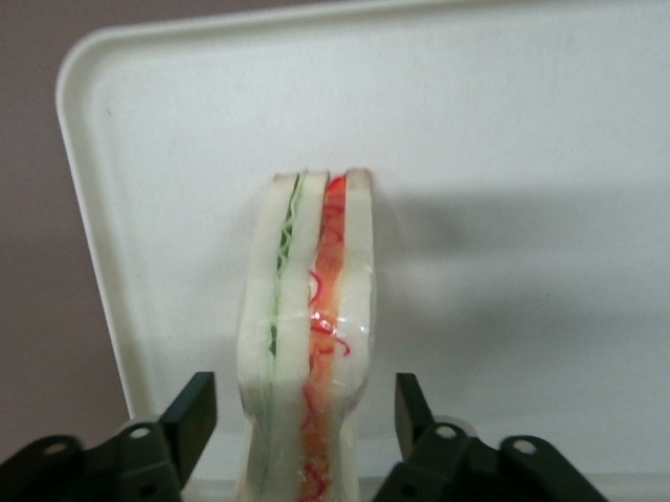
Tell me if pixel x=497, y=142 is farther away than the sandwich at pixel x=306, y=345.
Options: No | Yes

Yes

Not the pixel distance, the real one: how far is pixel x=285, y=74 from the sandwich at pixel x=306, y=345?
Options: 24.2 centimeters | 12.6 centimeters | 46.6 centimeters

12.6 centimeters

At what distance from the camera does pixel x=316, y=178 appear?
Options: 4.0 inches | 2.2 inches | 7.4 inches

7.4 inches

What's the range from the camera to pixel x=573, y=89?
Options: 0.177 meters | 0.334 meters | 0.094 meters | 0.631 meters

0.177 meters

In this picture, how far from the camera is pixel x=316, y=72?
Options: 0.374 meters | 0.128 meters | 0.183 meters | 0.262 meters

0.183 meters

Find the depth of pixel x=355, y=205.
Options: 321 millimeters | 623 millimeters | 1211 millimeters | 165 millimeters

165 millimeters

